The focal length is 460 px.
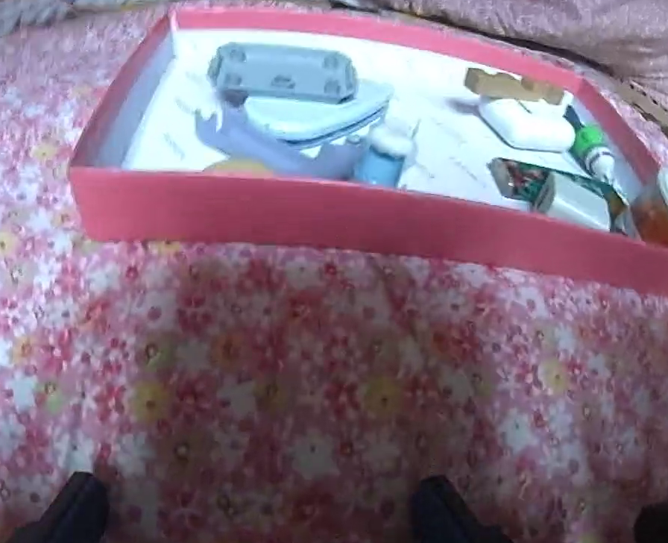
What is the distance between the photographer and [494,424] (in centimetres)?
12.9

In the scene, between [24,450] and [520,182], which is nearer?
[24,450]

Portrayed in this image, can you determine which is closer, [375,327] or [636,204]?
[375,327]

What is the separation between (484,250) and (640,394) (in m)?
0.087

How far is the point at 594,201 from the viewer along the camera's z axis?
174 millimetres

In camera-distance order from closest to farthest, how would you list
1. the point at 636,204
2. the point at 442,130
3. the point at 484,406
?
the point at 484,406 < the point at 636,204 < the point at 442,130

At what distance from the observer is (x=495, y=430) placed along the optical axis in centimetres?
12.8

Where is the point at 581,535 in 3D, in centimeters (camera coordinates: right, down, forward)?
(8.2, 7.6, 11.1)

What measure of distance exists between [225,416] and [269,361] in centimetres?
2.1

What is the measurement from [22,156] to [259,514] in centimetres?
19.2

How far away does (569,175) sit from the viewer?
0.205 meters

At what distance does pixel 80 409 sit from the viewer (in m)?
0.110

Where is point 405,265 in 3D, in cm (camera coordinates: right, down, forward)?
(2.5, -0.3, 16.2)

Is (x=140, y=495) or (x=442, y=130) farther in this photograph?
(x=442, y=130)

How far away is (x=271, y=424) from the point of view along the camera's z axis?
11.7cm

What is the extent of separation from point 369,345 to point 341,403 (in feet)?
0.071

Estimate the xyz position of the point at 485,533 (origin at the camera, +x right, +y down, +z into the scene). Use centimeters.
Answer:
(3.4, 5.3, 8.1)

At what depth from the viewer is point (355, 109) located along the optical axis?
0.667ft

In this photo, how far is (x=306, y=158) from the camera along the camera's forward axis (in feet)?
0.625

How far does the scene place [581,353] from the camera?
0.154 m

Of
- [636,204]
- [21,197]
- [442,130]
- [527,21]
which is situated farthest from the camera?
[527,21]

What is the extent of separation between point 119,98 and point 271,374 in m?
0.134

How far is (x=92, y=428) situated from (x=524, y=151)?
242mm
